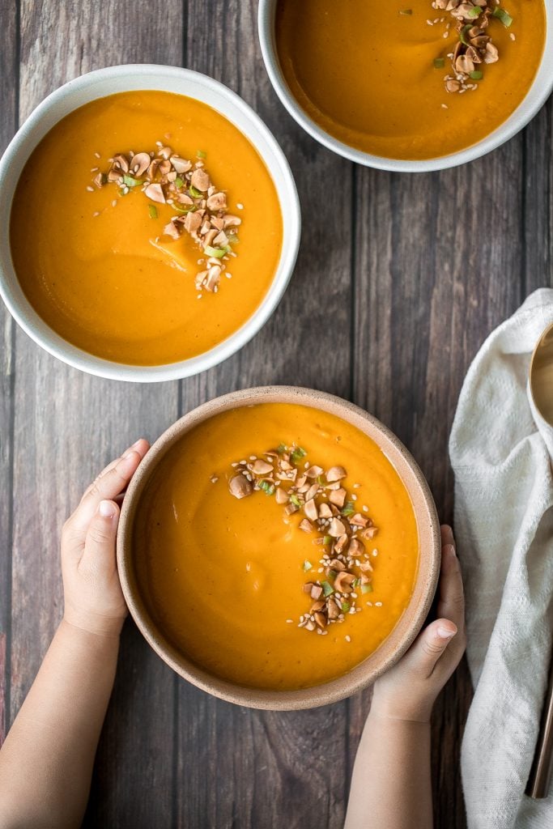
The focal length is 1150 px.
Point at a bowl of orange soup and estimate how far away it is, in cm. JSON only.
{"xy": [279, 548], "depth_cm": 62.3}
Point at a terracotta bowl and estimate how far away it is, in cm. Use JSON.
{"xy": [406, 619], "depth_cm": 61.1}
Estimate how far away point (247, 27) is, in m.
0.658
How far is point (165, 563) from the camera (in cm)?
62.7
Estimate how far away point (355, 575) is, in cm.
62.5
